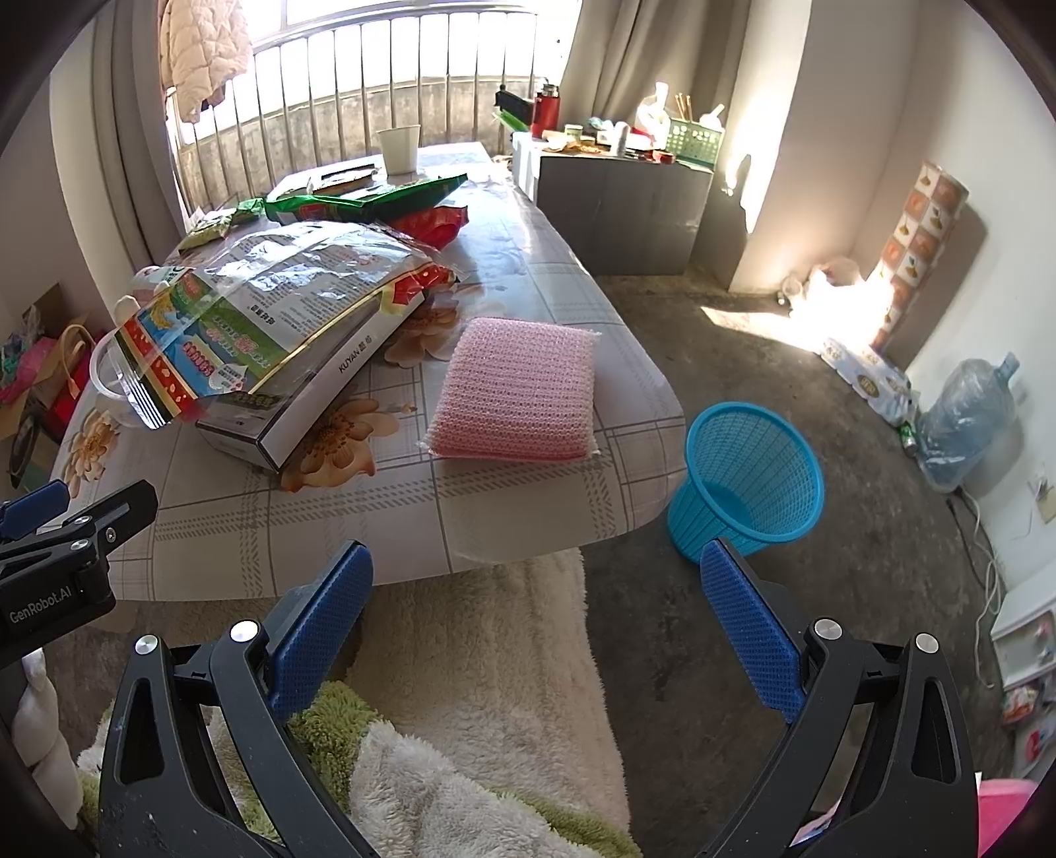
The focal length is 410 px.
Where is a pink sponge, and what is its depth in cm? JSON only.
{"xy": [521, 395], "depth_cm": 20.1}
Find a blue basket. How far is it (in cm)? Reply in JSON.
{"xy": [753, 476], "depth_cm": 69.2}
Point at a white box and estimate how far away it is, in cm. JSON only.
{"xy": [309, 410], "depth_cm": 20.0}
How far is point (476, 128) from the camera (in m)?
1.839
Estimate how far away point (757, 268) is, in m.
1.208
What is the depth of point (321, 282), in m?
0.222
